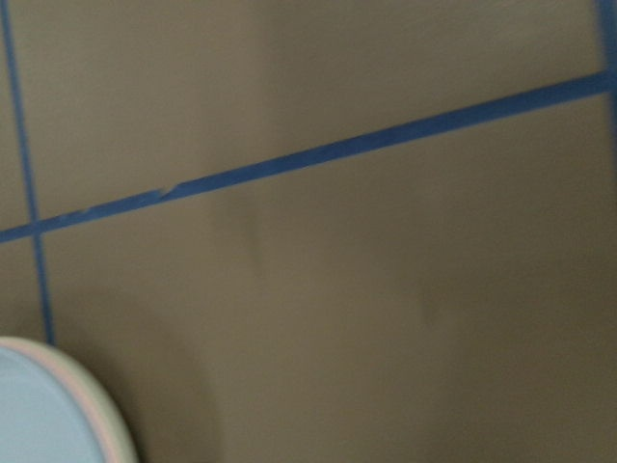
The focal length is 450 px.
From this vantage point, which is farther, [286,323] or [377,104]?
[286,323]

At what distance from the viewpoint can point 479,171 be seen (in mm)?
230

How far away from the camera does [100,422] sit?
0.285 m

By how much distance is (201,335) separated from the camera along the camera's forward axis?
0.295 meters

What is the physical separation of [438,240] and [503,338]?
5.9 centimetres

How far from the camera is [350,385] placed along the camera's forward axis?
25.9 cm

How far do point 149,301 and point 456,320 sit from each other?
0.664ft

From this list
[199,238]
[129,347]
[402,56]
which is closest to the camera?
[402,56]

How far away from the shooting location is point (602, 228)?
8.30 inches

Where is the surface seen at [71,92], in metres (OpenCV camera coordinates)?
(-0.176, -0.102, 0.329)

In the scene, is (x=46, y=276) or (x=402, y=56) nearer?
(x=402, y=56)

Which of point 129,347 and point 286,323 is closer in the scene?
point 286,323

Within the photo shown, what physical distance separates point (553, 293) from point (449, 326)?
0.174 feet

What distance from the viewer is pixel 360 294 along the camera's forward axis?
0.837 feet

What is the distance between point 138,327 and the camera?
313 mm

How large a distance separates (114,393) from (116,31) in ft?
0.844

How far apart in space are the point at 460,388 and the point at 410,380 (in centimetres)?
2.6

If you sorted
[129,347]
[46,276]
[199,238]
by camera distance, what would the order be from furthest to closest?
[46,276]
[129,347]
[199,238]

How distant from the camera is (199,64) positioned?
28.8 cm

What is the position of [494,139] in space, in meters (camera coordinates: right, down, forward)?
(0.094, -0.046, 0.227)

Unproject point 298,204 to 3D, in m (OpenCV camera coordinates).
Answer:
(-0.007, -0.016, 0.267)

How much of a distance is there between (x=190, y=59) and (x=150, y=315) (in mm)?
175

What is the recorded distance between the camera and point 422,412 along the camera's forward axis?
245 millimetres
